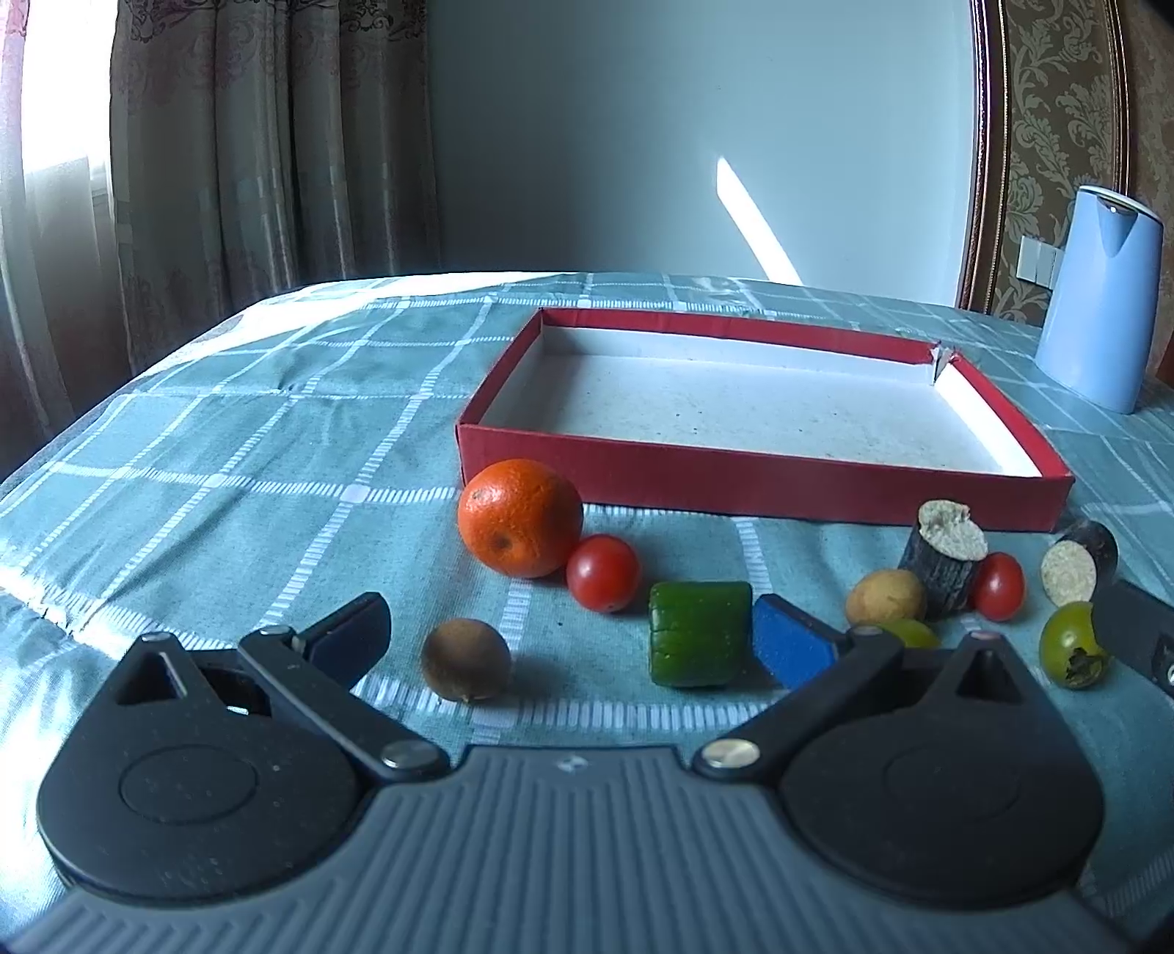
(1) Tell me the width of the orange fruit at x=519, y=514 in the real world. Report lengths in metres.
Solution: About 0.044 metres
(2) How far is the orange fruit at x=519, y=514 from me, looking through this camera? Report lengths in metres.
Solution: About 0.181 metres
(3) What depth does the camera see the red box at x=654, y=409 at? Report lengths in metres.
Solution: About 0.315 metres
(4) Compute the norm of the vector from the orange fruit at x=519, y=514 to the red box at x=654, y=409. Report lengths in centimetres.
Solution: About 15.6 centimetres
